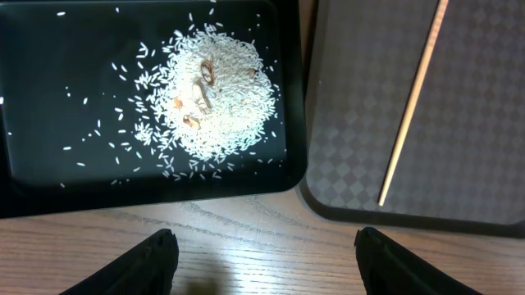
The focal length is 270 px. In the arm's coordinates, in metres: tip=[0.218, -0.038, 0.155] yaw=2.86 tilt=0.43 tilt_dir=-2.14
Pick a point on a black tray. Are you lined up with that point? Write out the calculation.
Black tray: pixel (59, 50)
Spot straight below the gripper: (240, 175)
Error right in the image ≈ -0.163 m
Error up in the image ≈ 0.113 m
Image right, in the arm's axes = (cos(yaw), sin(yaw)) = (cos(2.86), sin(2.86)) = (-0.961, 0.278)
Image up, in the arm's axes = (-sin(yaw), cos(yaw)) = (-0.278, -0.961)
Move = error right × image right + error up × image up = -0.163 × (-0.961, 0.278) + 0.113 × (-0.278, -0.961) = (0.125, -0.154) m
New position = tip + move = (0.218, -0.038) + (0.125, -0.154) = (0.343, -0.192) m
Length of the move = √(0.125² + (-0.154)²) = 0.198 m
Lined up (within 0.02 m)? 0.198 ≥ 0.02, so no
